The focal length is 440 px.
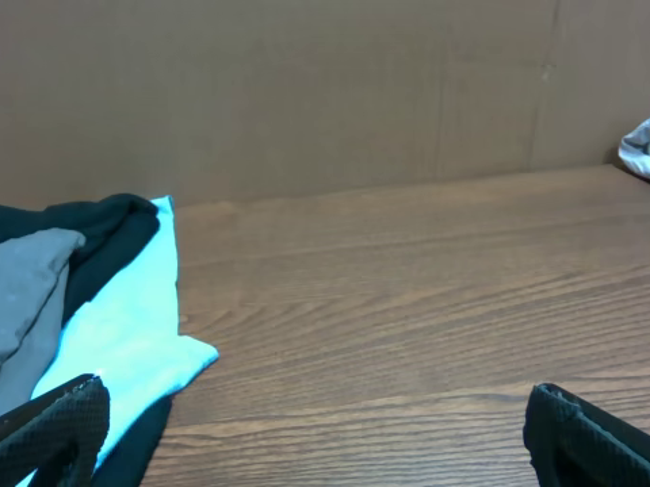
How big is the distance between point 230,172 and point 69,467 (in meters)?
0.538

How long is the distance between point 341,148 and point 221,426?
1.335 feet

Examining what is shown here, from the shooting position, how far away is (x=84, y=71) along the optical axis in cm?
50.5

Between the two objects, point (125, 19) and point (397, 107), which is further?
point (397, 107)

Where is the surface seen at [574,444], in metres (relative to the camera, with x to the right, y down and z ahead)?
(0.045, 0.036, 0.079)

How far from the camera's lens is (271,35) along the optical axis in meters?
0.512

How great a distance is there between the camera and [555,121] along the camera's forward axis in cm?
62.1

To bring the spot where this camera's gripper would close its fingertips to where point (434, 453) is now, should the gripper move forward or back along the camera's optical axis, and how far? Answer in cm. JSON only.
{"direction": "forward", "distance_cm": 17.1}

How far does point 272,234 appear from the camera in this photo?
1.716 ft

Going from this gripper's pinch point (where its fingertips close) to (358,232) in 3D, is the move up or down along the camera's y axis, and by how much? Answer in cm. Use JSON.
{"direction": "up", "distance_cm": 4.7}

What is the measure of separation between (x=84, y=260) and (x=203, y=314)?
0.159 m

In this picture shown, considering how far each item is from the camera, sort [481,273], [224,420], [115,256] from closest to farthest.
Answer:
[224,420] < [481,273] < [115,256]

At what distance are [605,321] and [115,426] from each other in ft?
1.239

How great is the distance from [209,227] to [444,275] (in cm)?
29.0

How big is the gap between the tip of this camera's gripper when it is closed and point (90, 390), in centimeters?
4.6

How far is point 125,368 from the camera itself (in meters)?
0.321

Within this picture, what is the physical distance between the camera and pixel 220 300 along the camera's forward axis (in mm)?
415

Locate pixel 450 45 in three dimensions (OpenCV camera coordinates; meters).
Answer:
(0.156, -0.246, 0.546)

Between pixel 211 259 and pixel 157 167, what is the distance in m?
0.183

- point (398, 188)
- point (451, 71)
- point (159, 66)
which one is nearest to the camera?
point (159, 66)

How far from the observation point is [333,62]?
53.7 centimetres

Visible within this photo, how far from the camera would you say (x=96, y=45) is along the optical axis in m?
0.492

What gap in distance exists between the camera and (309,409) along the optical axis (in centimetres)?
30.0

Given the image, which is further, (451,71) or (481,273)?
(451,71)

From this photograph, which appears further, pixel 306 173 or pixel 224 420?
pixel 306 173

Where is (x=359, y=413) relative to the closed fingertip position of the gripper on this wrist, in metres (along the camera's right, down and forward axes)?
(0.025, 0.081, 0.201)

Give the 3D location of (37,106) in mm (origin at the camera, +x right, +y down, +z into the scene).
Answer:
(-344, -165, 518)
